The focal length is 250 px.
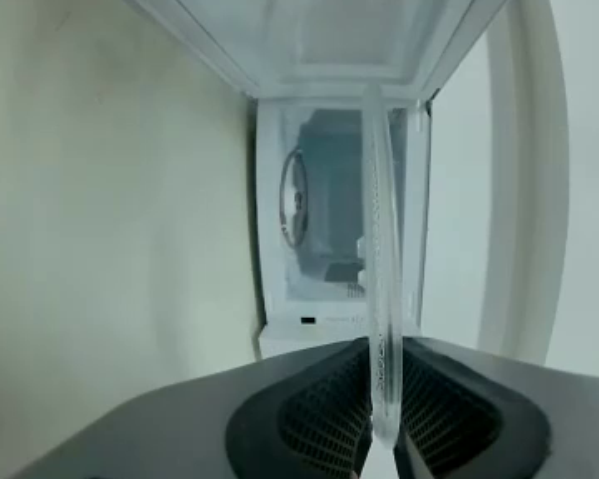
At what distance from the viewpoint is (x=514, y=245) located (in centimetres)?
57.7

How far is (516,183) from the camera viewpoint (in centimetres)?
55.1

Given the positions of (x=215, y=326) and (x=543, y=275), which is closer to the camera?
(x=215, y=326)

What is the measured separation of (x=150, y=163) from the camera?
0.193m

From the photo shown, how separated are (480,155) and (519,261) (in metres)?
0.368

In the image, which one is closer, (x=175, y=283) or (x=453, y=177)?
(x=175, y=283)

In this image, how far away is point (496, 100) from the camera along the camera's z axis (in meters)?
0.530

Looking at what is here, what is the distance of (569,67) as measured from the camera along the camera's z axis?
327 mm

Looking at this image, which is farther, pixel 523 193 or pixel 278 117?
pixel 523 193

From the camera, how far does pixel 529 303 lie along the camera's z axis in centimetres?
55.2

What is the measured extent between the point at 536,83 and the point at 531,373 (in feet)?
3.040

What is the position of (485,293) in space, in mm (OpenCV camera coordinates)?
(549, 181, 618)

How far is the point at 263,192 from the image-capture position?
0.358 metres

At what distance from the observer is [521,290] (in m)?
0.587

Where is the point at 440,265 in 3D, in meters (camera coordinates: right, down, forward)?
(0.394, 0.081, 0.637)

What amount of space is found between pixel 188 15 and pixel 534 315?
0.955 metres

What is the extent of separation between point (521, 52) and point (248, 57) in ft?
2.999

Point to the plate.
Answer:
(380, 258)
